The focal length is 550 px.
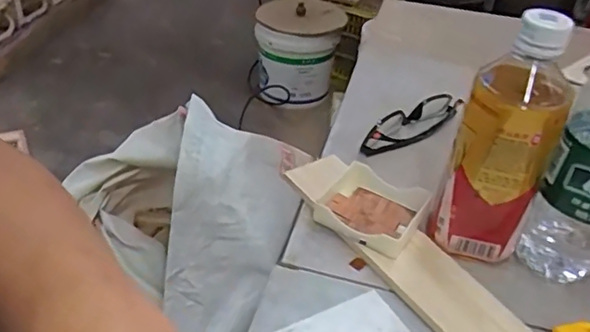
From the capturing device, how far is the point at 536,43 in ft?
1.11

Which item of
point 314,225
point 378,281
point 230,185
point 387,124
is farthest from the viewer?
point 230,185

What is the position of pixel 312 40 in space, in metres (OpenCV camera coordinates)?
(0.057, -0.417, 1.838)

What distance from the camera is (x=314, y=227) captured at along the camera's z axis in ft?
1.46

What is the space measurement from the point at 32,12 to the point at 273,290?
2.15 m

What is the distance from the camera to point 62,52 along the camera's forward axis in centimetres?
221.4

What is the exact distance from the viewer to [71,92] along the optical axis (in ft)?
7.19

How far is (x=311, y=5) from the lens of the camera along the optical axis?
1903 mm

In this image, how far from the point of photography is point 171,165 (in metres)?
0.74

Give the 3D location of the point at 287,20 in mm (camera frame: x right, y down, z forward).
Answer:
(-26, -478, 1823)

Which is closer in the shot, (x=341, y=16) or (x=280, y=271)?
(x=280, y=271)

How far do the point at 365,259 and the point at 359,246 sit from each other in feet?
0.04

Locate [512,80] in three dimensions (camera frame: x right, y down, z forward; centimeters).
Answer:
(14.0, -5.5, 35.8)

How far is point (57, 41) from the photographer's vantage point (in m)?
2.23

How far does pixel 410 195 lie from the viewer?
455mm

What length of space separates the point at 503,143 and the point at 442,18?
0.55m

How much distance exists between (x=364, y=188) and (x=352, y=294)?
0.351 ft

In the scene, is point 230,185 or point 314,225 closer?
point 314,225

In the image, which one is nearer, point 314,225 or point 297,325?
point 297,325

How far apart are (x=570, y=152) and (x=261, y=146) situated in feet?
1.33

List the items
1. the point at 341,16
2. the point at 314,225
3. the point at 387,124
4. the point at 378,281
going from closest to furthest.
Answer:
the point at 378,281, the point at 314,225, the point at 387,124, the point at 341,16

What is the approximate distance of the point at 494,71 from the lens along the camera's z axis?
38.1 centimetres

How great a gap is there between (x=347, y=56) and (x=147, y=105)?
2.922 feet
